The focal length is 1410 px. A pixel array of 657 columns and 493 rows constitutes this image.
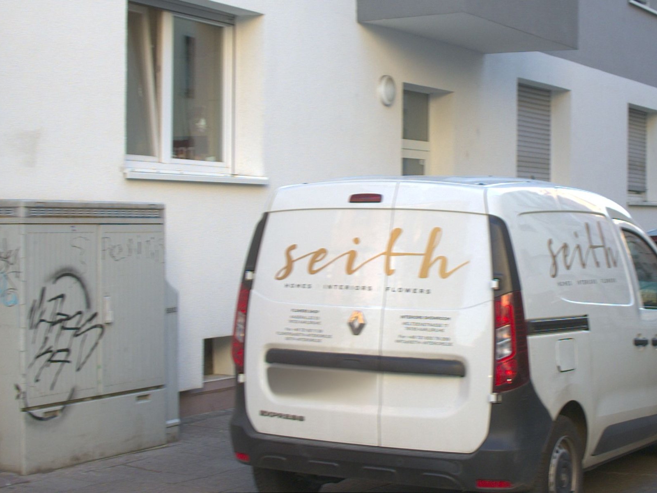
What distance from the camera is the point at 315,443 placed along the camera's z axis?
6.92m

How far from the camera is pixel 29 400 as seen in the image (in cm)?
808

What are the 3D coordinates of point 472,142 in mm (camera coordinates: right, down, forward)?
(1476, -1058, 14430)

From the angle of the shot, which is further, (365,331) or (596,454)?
(596,454)

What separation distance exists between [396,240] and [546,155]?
10.5 meters

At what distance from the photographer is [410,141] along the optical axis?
43.1 feet

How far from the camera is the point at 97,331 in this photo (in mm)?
8574

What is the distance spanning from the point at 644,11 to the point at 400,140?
762cm

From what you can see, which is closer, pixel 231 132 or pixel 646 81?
pixel 231 132

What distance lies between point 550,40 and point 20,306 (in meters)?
7.05

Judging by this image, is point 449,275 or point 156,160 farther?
point 156,160

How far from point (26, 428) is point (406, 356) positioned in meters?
2.62

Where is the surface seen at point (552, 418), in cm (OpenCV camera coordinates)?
(105, 80, 659)

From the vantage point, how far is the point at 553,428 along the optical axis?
21.5 feet

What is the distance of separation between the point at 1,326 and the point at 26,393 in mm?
418

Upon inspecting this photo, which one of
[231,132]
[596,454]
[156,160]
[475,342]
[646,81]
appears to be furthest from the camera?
[646,81]

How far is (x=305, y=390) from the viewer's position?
22.6 ft

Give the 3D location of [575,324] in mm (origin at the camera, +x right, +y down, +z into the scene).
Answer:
(1210, 379, 6910)

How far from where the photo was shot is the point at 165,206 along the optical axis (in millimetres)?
9913

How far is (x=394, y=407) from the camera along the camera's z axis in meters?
6.69

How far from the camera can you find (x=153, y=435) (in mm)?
9051

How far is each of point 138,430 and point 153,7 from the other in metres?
3.14

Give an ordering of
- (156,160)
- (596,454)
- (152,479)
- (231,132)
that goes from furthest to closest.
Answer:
(231,132), (156,160), (152,479), (596,454)
